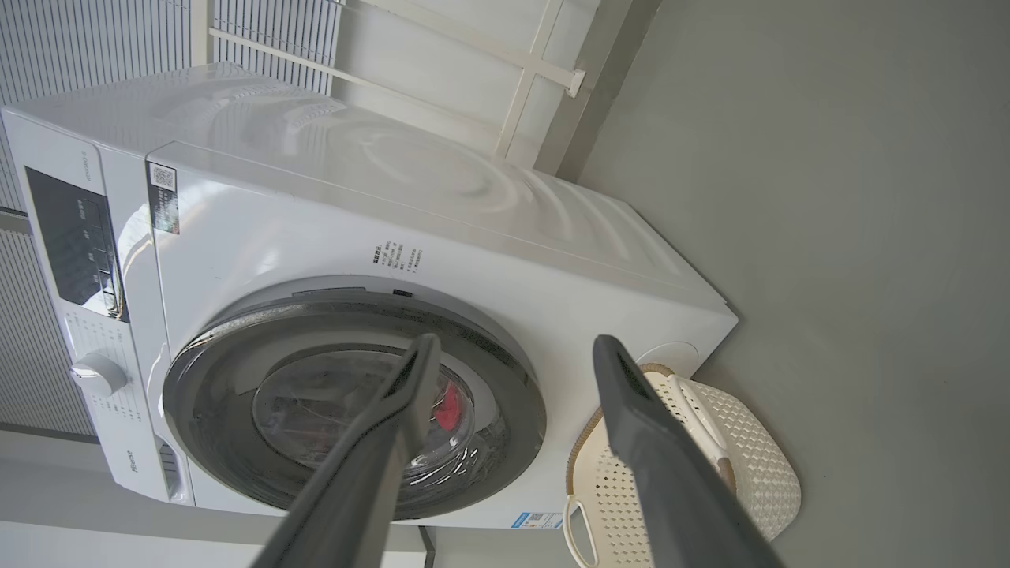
Do you know how wide the round knob is? Measure in inches. The round knob is approximately 2.2 inches in width.
Which is closer to where the photo was taken from, the white washing machine or the round knob? Of the white washing machine and the round knob, the camera is closer to the white washing machine.
What's the distance between the round knob near (99, 377) and the white washing machine near (274, 231)? Measure in inches. The 3D distance between the round knob near (99, 377) and the white washing machine near (274, 231) comes to 12.6 inches.
